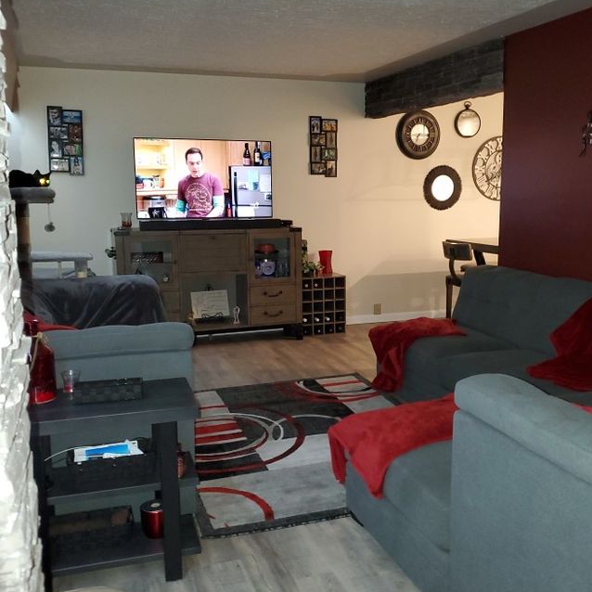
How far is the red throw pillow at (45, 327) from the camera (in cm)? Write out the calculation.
Edges: (24, 311), (74, 329)
Physical span ≈ 21.7 cm
Span in pixels = √((74 - 24)² + (329 - 311)²) = 53 px
Focal length ≈ 700 px
Distance from the camera = focal length × physical span / span in pixels = 700 × 21.7 / 53 = 286.6 cm
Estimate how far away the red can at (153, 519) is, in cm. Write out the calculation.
Edges: (152, 500), (152, 539)
Physical span ≈ 14.2 cm
Span in pixels = 539 - 500 = 39 px
Distance from the camera = focal length × physical span / span in pixels = 700 × 14.2 / 39 = 254.9 cm
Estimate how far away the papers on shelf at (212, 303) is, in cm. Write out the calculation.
Edges: (190, 305), (229, 305)
Physical span ≈ 33.6 cm
Span in pixels = 229 - 190 = 39 px
Distance from the camera = focal length × physical span / span in pixels = 700 × 33.6 / 39 = 603.1 cm
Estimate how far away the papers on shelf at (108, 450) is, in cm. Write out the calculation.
Edges: (73, 456), (139, 446)
Physical span ≈ 24.7 cm
Span in pixels = √((139 - 73)² + (456 - 446)²) = 67 px
Distance from the camera = focal length × physical span / span in pixels = 700 × 24.7 / 67 = 258.1 cm
